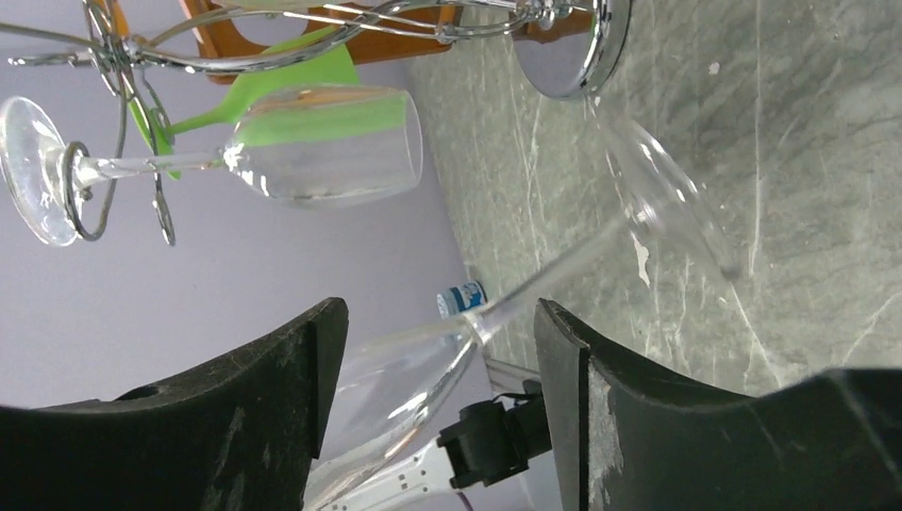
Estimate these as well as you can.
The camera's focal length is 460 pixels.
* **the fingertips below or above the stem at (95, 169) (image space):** Below.
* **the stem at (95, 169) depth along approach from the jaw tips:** 89 mm.
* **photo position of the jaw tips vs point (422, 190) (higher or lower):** Lower.
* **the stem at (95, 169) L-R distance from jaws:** Left 169 mm.
